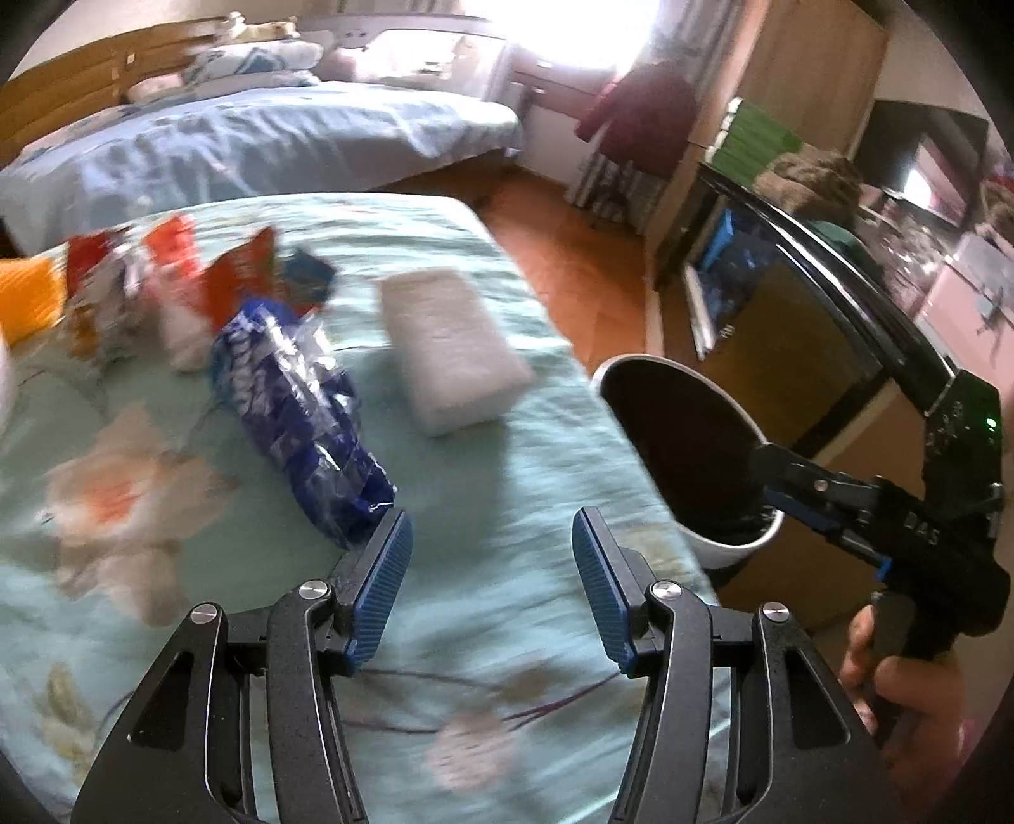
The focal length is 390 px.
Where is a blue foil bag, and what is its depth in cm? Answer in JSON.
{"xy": [290, 393], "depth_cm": 12.3}
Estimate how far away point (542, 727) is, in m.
0.104
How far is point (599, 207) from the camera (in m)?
2.107
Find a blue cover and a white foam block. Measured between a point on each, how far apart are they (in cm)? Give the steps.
Blue cover: at (329, 135), depth ≈ 53.7 cm
White foam block: at (462, 373), depth ≈ 16.3 cm
Difference across the image ≈ 57.0 cm
Depth difference = 53.7 - 16.3 = 37.4 cm
Total distance = √(difference across the image² + depth difference²) = √(57.0² + 37.4²) = 68.2 cm
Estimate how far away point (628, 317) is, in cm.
134.8
